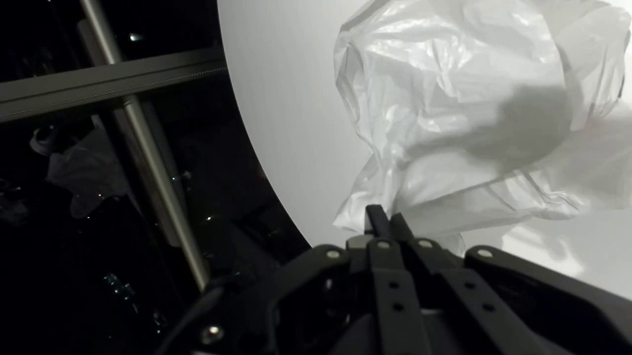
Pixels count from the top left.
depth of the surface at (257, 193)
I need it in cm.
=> 191.5 centimetres
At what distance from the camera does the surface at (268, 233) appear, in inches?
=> 74.5 inches
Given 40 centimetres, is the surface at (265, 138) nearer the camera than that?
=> no
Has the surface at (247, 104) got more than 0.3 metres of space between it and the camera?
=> yes
